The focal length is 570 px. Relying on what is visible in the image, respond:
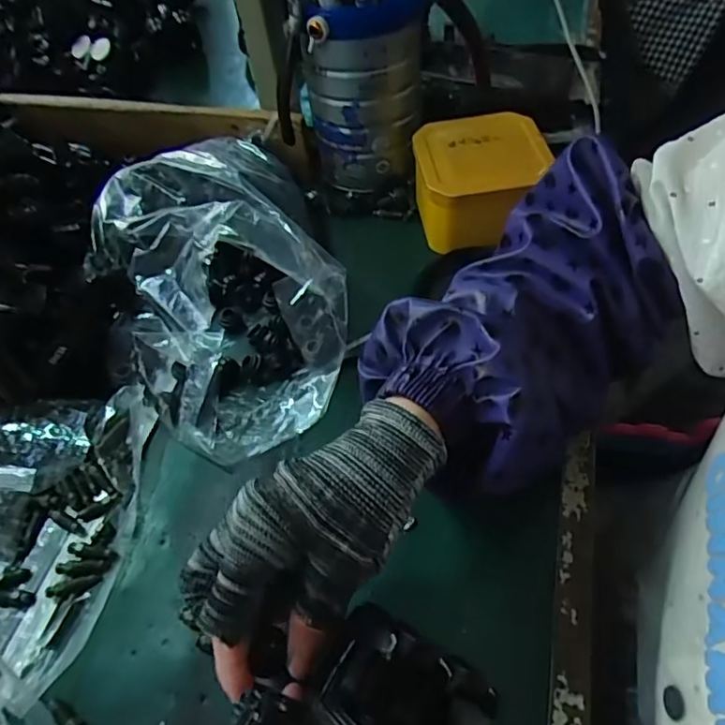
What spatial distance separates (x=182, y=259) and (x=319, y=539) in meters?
0.276

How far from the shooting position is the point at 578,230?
0.286m

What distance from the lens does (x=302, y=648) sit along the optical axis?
22.9 cm

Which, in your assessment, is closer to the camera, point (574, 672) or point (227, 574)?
point (227, 574)

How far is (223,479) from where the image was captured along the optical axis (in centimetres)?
37.2

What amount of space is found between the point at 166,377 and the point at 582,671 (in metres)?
0.325

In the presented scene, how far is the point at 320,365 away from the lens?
403 millimetres

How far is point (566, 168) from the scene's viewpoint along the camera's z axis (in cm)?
29.5

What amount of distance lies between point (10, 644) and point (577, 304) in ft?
1.148

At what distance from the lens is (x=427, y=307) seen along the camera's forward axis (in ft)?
0.880

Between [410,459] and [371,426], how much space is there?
0.023 meters

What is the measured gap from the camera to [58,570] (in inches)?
13.13

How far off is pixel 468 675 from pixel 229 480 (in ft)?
0.637

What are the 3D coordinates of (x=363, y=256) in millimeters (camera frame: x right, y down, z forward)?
(1, -88, 476)

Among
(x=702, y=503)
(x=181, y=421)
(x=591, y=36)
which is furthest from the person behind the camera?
(x=591, y=36)

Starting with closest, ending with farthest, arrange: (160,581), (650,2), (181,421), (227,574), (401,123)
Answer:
(227,574) < (160,581) < (181,421) < (401,123) < (650,2)

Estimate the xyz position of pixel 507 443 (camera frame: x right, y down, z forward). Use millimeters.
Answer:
(63, 35, 250)

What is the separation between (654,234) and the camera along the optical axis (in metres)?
0.273

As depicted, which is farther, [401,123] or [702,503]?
[401,123]

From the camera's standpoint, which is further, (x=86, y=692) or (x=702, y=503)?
(x=86, y=692)

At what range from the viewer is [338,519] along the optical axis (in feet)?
0.730

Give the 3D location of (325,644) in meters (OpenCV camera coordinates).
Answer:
(-0.015, 0.113, 0.230)

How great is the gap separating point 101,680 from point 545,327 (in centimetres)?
29.4
